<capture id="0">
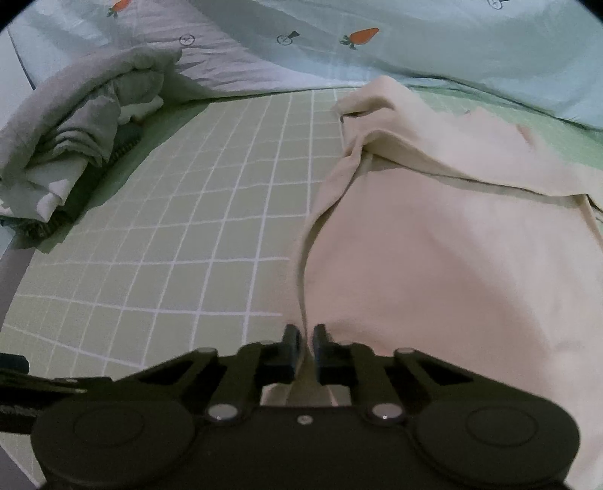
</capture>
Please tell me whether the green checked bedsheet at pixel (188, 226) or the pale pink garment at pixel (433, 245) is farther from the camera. The green checked bedsheet is further.
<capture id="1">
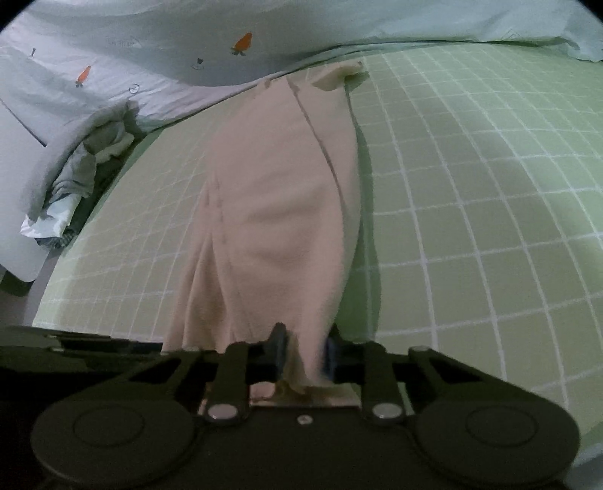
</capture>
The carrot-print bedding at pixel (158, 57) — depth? I'd say 17.3 inches.
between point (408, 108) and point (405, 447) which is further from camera Point (408, 108) is the more distant one.
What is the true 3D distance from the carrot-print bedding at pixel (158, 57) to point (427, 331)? approx 27.6 inches
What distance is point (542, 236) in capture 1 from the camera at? The camera is 5.6 inches from point (542, 236) in capture 1.
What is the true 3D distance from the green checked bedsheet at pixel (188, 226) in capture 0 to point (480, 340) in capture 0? That's roughly 10.0 inches.
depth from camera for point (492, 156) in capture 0 Close to 11.0 inches.
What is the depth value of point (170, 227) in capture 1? About 11.8 inches.
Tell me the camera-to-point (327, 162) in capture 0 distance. Depth: 11.2 inches.
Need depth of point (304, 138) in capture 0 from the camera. I'd say 12.7 inches.
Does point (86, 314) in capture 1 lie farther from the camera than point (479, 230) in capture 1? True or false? true
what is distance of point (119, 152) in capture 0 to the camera The camera is 14.1 inches from point (119, 152) in capture 0.
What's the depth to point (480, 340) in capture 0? Around 5.9 inches.
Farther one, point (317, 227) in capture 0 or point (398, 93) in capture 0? The more distant is point (398, 93) in capture 0.
